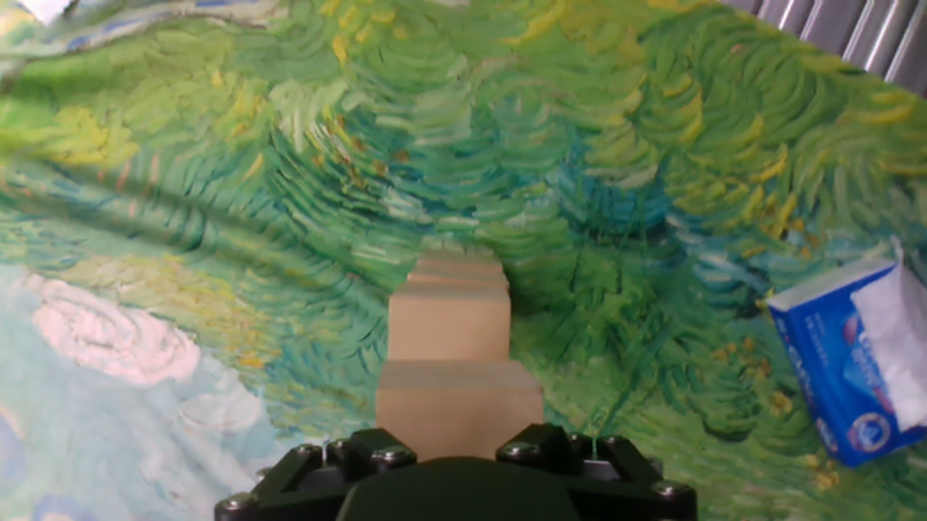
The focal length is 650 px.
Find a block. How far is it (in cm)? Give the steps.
Position in the image: (449, 317)
Opposite edges: (388, 320), (510, 320)
Size in pixels = 510 - 388 = 122 px
Physical size ≈ 6.0 cm
Distance from the camera = focal length × physical size / size in pixels = 650 × 6.0 / 122 = 32.0 cm
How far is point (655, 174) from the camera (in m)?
0.549
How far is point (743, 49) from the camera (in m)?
0.542
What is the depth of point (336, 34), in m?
0.542
